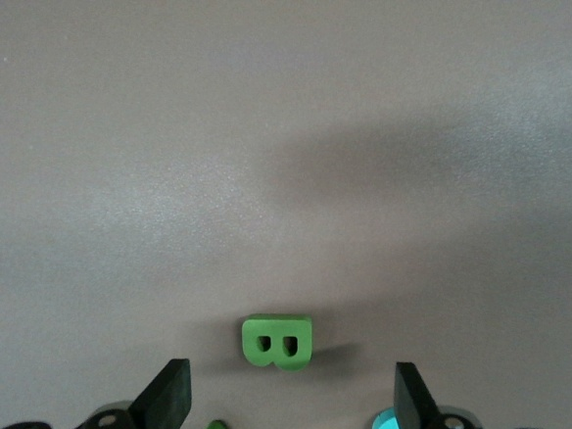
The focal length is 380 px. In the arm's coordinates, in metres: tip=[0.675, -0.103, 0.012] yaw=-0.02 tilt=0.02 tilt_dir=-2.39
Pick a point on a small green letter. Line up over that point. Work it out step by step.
Small green letter: at (279, 340)
Going straight down, the gripper lands at: (294, 374)
Offset right in the picture ~ -0.005 m
Offset up in the picture ~ 0.017 m
Picture right, in the arm's axes = (cos(yaw), sin(yaw)) = (cos(-0.02), sin(-0.02)) = (1.000, -0.020)
Picture up, in the arm's axes = (-sin(yaw), cos(yaw)) = (0.020, 1.000)
Move = offset right * picture right + offset up * picture up = -0.005 * (1.000, -0.020) + 0.017 * (0.020, 1.000) = (-0.005, 0.017) m
Target = tip + move = (0.675, -0.103) + (-0.005, 0.017) = (0.670, -0.086) m
Distance to move = sqrt((-0.005)**2 + 0.017**2) = 0.018 m
Lined up to begin with (within 0.02 m)? 0.018 < 0.02, so yes
